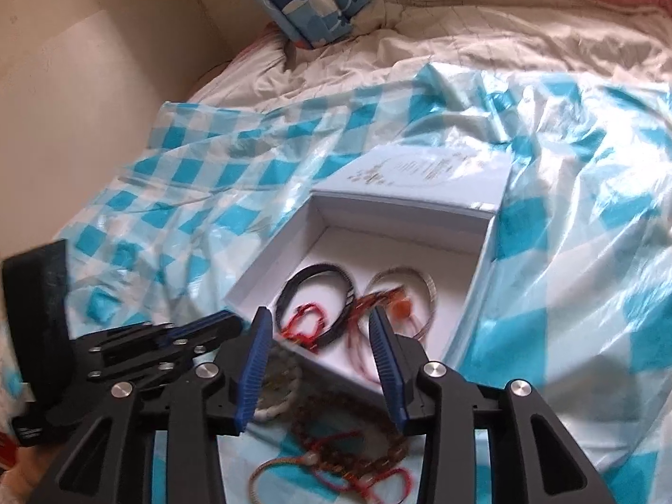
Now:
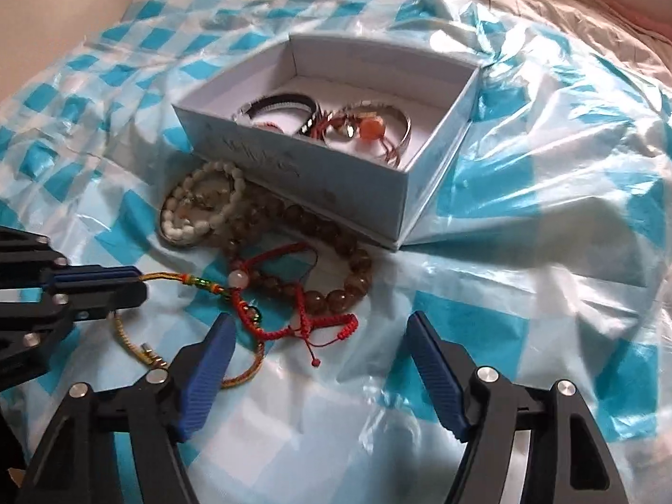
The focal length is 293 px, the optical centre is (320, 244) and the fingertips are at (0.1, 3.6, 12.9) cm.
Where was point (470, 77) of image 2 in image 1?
[488, 228]
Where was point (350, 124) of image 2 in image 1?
[381, 304]
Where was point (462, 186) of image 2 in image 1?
[480, 364]
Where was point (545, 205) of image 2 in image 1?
[553, 374]
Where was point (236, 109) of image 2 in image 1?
[278, 291]
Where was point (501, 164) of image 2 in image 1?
[518, 329]
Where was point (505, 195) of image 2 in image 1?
[519, 366]
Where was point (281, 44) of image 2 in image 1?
[306, 203]
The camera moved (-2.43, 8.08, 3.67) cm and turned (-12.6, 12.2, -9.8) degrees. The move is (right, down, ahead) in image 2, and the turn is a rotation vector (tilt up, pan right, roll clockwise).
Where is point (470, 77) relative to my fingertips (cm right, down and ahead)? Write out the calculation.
Same point in image 1: (488, 228)
Lens distortion: too large to triangulate
Estimated depth ≈ 16.4 cm
Right of the camera ≈ 10.7 cm
Down from the camera ≈ -11.9 cm
From the fingertips = (right, down, depth) − fingertips = (10.7, -11.9, 16.4) − (0.1, 3.6, 12.9) = (10.6, -15.5, 3.5) cm
Between the fingers? no
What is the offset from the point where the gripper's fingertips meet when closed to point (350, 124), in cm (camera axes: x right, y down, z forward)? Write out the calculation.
Same point in image 1: (381, 304)
Lens distortion: too large to triangulate
Estimated depth ≈ 18.6 cm
Right of the camera ≈ 2.0 cm
Down from the camera ≈ -8.1 cm
From the fingertips = (right, down, depth) − fingertips = (2.0, -8.1, 18.6) − (0.1, 3.6, 12.9) = (1.9, -11.7, 5.7) cm
Between the fingers? no
